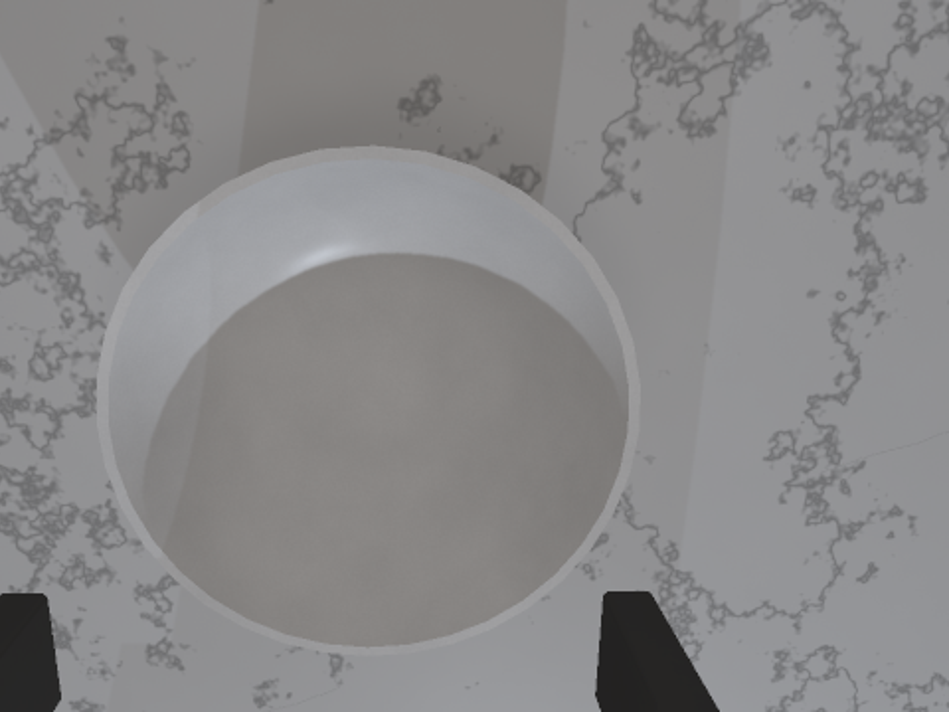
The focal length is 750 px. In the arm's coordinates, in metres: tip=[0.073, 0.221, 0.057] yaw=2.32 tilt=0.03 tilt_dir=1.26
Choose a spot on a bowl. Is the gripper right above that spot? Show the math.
Bowl: at (368, 400)
Where the gripper would land: (359, 361)
Offset right in the picture ≈ 0.003 m
Offset up in the picture ≈ -0.013 m
Picture right, in the arm's axes = (cos(yaw), sin(yaw)) = (cos(2.32), sin(2.32)) = (-0.681, 0.732)
Picture up, in the arm's axes = (-sin(yaw), cos(yaw)) = (-0.732, -0.681)
Move = offset right · picture right + offset up · picture up = 0.003 · (-0.681, 0.732) + (-0.013) · (-0.732, -0.681) = (0.007, 0.011) m
Goal = tip + move = (0.073, 0.221) + (0.007, 0.011) = (0.080, 0.232) m
Length of the move = √(0.007² + 0.011²) = 0.013 m
Lined up (within 0.02 m)? 0.013 < 0.02, so yes
